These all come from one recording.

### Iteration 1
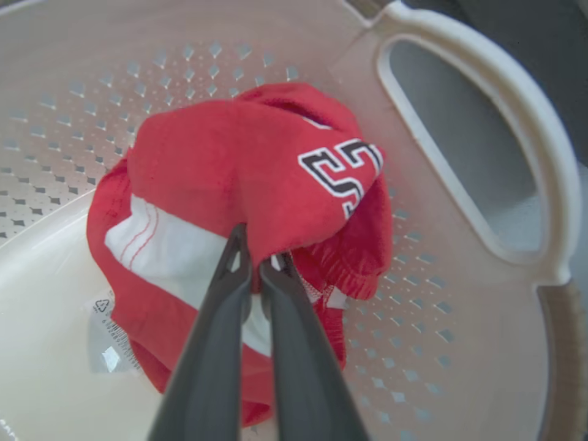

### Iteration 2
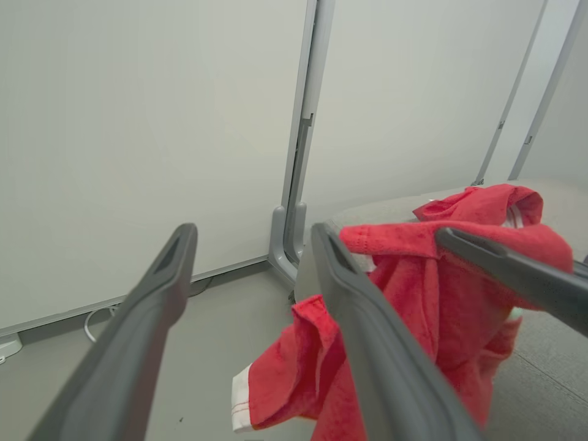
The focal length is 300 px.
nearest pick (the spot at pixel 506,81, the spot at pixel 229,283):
The spot at pixel 229,283.
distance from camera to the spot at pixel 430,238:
15.9 cm.
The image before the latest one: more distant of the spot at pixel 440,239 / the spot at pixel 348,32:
The spot at pixel 440,239.
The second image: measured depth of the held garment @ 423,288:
15.9 cm.
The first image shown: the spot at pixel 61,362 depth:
18.3 cm.
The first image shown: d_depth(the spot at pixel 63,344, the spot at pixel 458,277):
5.2 cm.
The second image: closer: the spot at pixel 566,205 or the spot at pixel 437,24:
The spot at pixel 566,205.
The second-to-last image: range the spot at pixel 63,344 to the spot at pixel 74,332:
1.0 cm.
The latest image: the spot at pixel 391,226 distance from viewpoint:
17.3 cm.
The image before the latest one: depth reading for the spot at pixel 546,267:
10.5 cm.
